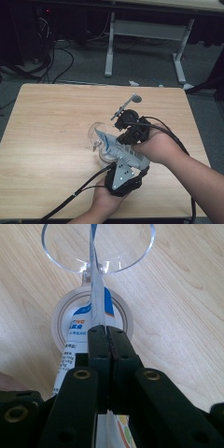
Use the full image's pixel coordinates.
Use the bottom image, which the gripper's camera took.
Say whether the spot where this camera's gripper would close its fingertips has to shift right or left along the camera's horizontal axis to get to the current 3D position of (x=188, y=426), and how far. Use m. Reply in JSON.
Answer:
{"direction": "right", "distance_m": 0.025}

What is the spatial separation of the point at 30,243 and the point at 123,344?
26.3 centimetres

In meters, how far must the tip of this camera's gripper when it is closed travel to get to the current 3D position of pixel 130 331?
0.091

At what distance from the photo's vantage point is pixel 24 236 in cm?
28.2

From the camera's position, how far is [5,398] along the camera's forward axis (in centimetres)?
12.1

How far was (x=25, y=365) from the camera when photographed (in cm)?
26.8

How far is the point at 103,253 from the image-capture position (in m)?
0.298

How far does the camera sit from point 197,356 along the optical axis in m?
0.306

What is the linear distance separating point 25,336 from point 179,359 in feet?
0.722

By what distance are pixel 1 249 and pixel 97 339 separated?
26.2 centimetres

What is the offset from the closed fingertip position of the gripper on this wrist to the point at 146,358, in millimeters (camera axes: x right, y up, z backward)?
(52, -24, -182)

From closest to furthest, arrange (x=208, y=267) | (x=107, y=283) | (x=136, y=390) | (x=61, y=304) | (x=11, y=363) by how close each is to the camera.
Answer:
(x=136, y=390) → (x=61, y=304) → (x=11, y=363) → (x=107, y=283) → (x=208, y=267)

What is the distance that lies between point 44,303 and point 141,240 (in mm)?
172

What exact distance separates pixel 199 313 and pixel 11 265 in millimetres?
281

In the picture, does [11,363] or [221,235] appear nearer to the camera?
[11,363]

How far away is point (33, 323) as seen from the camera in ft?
0.898

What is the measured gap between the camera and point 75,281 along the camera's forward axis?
0.288m

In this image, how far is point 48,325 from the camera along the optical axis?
27.7cm

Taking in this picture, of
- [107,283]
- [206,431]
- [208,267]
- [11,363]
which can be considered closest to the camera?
[206,431]

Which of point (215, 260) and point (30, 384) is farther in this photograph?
point (215, 260)

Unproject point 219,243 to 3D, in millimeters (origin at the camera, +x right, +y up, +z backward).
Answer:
(161, 141, -327)

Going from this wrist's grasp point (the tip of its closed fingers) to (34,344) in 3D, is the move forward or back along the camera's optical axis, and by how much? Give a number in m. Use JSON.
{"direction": "forward", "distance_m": 0.159}

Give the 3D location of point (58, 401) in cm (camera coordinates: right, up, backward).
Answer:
(-1.6, -2.0, -6.0)

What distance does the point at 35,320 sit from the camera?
10.81 inches

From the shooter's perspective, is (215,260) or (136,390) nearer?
(136,390)

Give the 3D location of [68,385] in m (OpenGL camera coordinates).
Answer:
(-0.015, -0.017, -0.068)

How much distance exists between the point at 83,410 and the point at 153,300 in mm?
265
